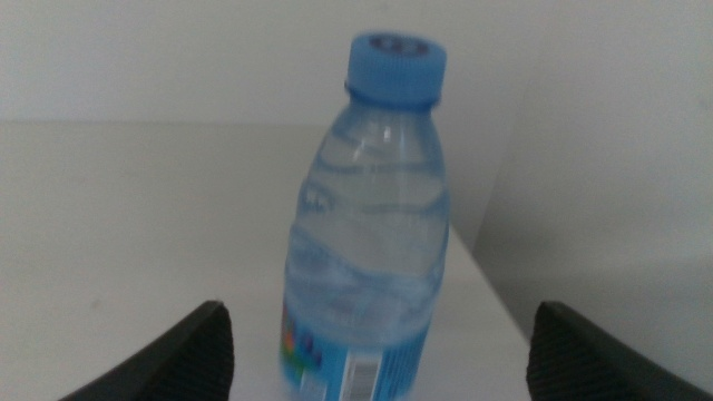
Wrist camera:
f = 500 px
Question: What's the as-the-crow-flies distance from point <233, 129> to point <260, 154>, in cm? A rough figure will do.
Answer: 5

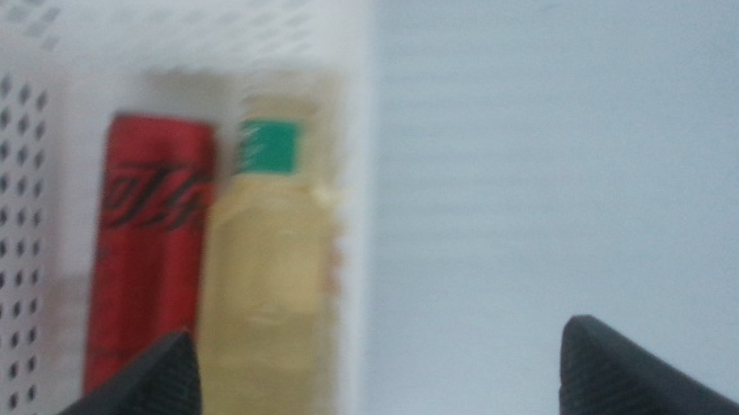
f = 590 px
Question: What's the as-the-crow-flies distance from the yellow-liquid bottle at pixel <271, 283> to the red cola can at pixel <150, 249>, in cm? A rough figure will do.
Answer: 6

